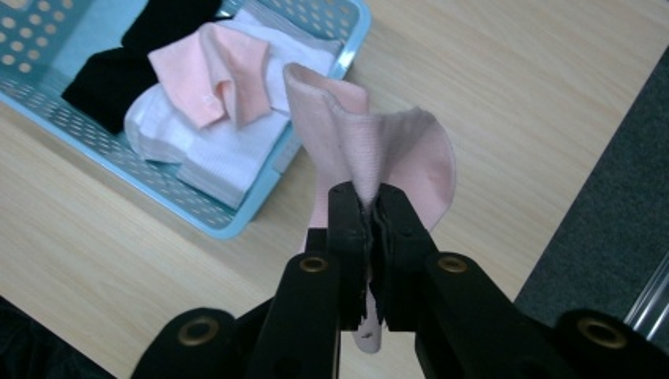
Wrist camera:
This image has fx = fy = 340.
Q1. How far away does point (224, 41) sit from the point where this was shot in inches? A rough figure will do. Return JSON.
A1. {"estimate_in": 12}

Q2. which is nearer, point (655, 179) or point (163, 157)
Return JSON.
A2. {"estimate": "point (163, 157)"}

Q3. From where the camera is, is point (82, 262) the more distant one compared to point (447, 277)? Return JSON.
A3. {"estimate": true}

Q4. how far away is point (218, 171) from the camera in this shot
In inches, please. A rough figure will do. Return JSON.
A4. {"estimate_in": 13}

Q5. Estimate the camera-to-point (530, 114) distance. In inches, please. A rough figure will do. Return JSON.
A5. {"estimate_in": 13}

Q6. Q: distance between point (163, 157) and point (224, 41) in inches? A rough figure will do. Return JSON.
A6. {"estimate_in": 5}

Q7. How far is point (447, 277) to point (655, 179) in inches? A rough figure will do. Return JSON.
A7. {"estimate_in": 50}

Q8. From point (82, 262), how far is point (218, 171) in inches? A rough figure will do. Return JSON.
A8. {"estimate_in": 7}

